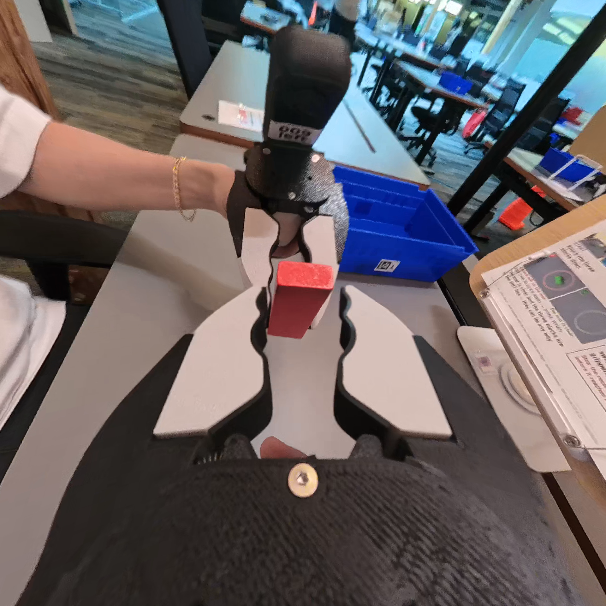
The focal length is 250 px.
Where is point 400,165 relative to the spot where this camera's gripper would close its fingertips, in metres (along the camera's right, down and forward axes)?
(0.329, -0.458, 0.716)

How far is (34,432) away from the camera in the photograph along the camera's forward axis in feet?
0.75

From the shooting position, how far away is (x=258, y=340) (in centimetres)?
9.9

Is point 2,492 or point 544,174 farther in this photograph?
point 544,174

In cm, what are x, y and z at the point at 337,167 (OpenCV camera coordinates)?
(7.0, -27.4, 51.3)

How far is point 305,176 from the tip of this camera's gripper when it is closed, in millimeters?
115

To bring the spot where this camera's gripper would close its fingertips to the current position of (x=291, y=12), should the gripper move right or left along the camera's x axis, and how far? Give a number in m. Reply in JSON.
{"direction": "left", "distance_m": 0.126}

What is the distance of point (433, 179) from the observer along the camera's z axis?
315.0 cm

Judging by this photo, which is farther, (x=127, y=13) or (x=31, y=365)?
(x=127, y=13)

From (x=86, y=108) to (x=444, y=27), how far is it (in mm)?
6206

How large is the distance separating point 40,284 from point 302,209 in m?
0.51

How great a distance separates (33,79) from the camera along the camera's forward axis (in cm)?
59.0

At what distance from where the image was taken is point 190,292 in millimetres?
363

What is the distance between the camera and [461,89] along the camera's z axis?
107.08 inches

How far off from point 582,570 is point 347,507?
46.1 centimetres

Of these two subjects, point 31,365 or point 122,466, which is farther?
point 31,365

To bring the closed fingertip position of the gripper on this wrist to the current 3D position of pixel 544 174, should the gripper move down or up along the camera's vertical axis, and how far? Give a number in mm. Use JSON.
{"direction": "up", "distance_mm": 790}

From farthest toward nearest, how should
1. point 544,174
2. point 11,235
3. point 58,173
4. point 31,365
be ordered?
point 544,174 → point 11,235 → point 31,365 → point 58,173

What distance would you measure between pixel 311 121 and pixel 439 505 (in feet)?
0.68

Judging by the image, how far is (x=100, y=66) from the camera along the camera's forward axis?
8.273 ft

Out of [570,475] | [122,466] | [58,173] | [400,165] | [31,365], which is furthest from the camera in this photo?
[400,165]

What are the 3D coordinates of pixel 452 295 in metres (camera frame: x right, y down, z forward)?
(0.310, -0.015, 0.526)

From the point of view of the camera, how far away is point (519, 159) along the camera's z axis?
66.31 inches

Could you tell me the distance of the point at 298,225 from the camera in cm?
23.3

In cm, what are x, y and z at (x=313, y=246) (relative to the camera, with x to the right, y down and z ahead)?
(0.8, -4.5, 20.2)

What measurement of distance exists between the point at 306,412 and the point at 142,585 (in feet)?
0.93

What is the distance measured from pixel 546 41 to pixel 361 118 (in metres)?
6.76
